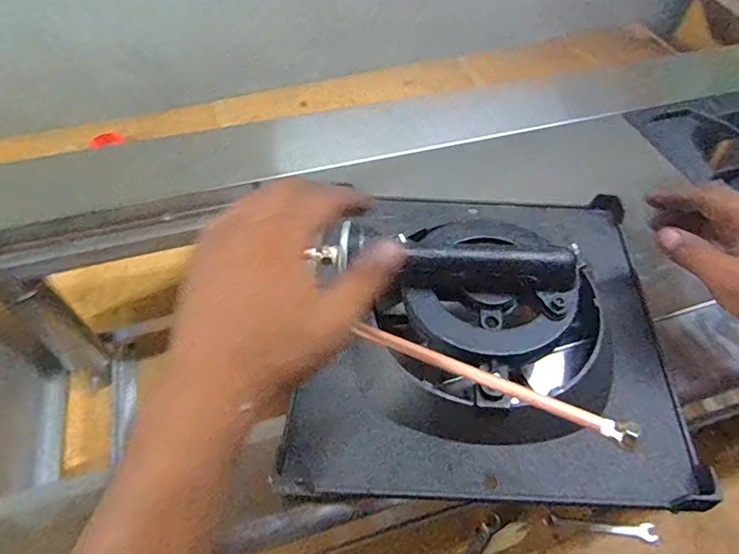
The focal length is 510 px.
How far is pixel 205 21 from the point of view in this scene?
1.08 meters

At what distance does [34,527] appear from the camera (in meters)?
0.37

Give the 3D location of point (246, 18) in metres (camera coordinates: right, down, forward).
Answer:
(-0.255, -0.542, 1.093)

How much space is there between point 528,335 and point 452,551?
1.208 ft

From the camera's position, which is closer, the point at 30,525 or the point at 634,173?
the point at 30,525

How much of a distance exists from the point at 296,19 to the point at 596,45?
33.74 inches

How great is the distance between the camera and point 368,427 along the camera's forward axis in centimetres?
37.7

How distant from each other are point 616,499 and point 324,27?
1.10 metres

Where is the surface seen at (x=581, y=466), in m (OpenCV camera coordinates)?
(0.151, 0.135, 0.350)

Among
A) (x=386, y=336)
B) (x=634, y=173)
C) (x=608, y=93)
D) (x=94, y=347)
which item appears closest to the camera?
(x=386, y=336)

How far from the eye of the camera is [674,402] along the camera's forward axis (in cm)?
37.6

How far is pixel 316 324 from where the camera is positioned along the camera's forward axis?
0.26 meters

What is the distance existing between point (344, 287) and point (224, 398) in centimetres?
7.8

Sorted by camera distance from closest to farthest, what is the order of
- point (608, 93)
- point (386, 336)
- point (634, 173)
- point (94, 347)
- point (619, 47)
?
point (386, 336) < point (634, 173) < point (94, 347) < point (608, 93) < point (619, 47)

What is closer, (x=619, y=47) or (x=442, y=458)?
(x=442, y=458)

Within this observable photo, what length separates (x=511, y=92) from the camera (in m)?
1.01

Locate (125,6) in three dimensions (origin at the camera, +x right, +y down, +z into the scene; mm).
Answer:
(-461, -515, 1014)

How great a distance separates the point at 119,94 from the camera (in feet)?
3.58

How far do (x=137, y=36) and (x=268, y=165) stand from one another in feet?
2.17

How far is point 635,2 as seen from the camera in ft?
4.35

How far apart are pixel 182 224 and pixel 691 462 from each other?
526mm

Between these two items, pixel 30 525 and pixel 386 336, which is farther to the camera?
pixel 30 525

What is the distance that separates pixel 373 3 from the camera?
44.33 inches
